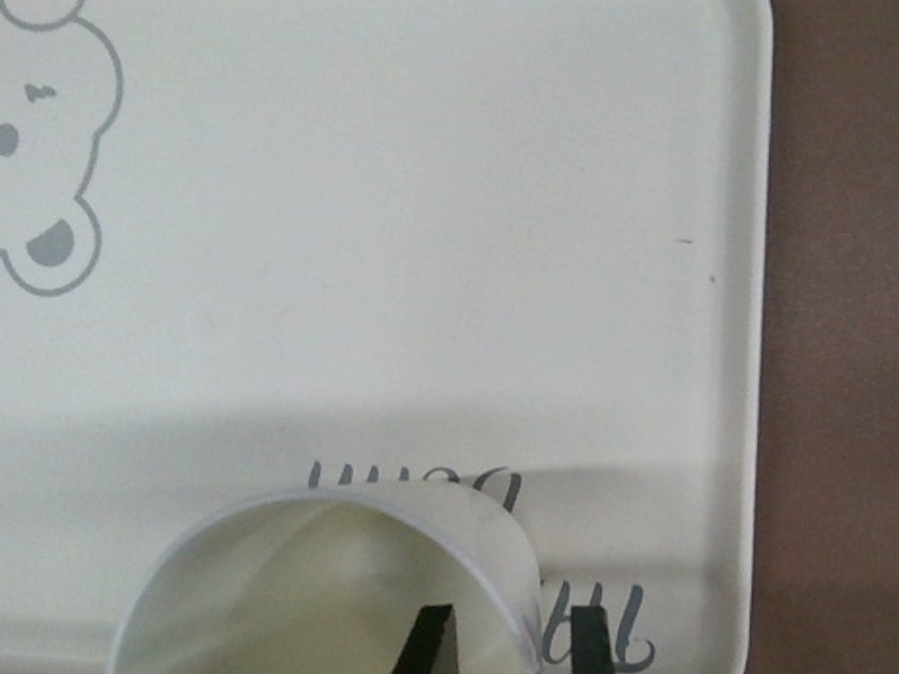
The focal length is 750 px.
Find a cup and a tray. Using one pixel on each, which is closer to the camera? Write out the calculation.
Cup: pixel (286, 603), depth ≈ 18.3 cm
Tray: pixel (325, 202), depth ≈ 21.1 cm
Comparison: 18.3 < 21.1
Answer: cup
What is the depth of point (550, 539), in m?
0.204
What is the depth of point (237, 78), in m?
0.213
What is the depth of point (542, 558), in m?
0.204
